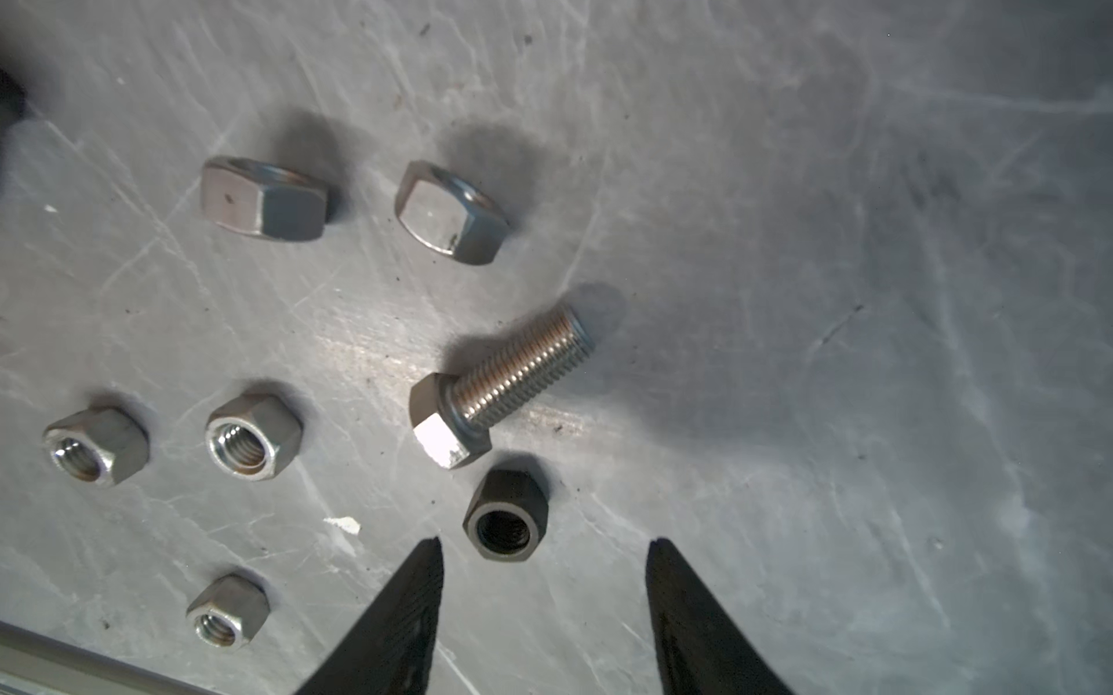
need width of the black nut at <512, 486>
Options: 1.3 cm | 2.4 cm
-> 2.4 cm
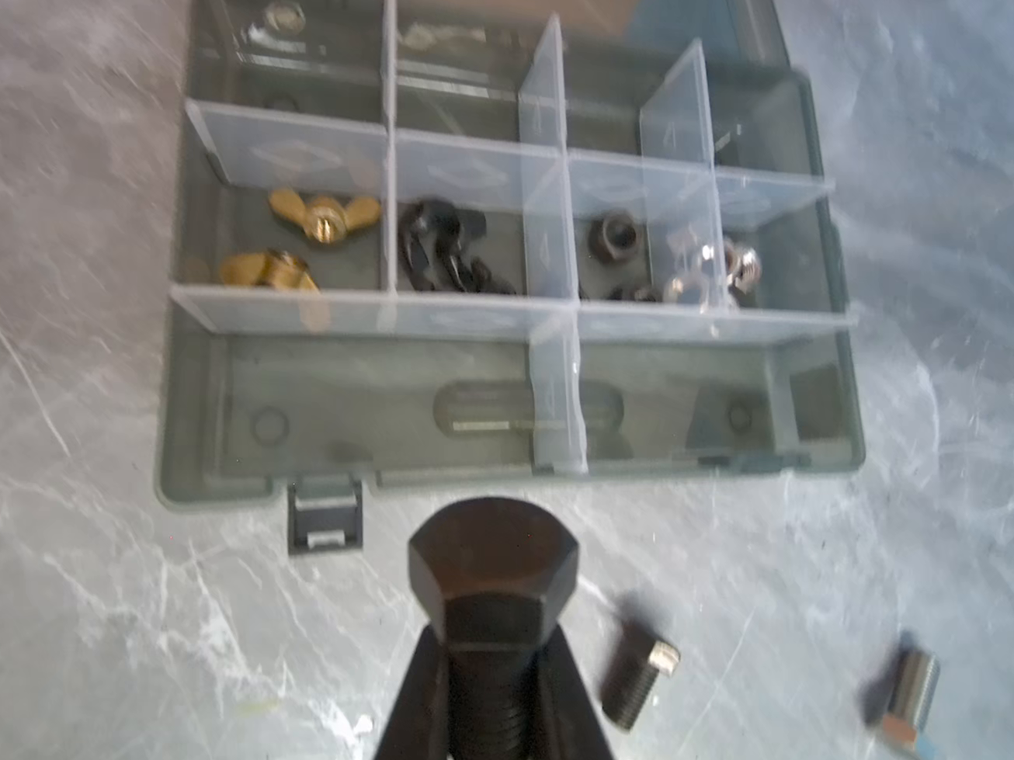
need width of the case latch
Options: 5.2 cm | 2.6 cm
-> 2.6 cm
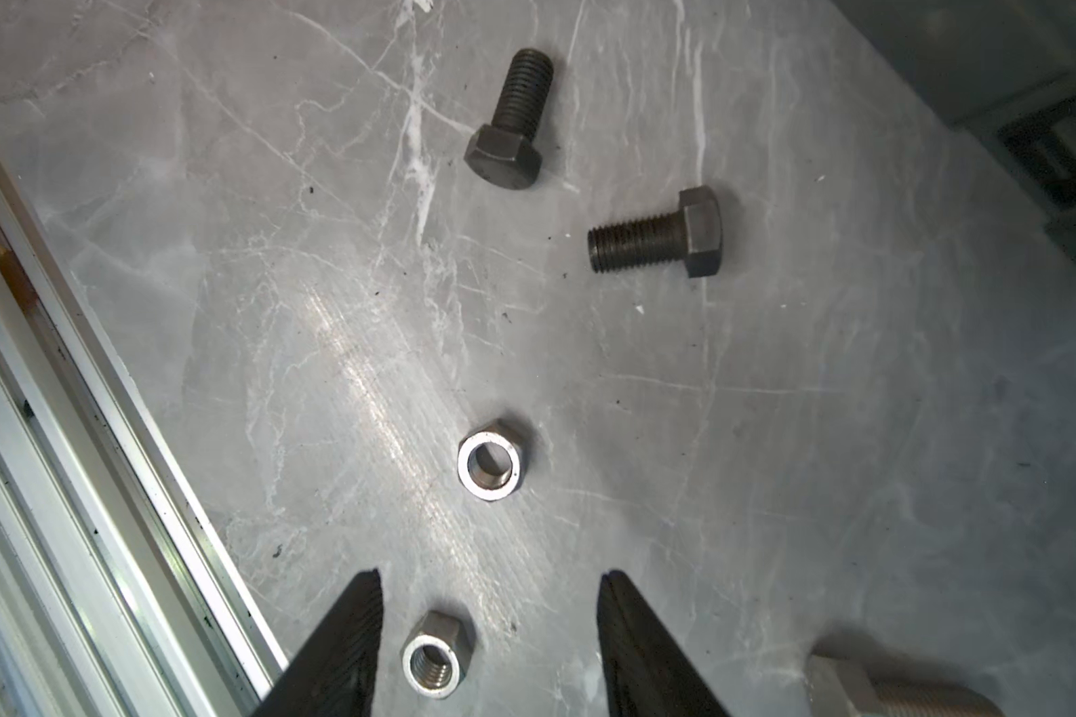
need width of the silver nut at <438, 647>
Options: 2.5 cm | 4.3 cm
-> 2.5 cm
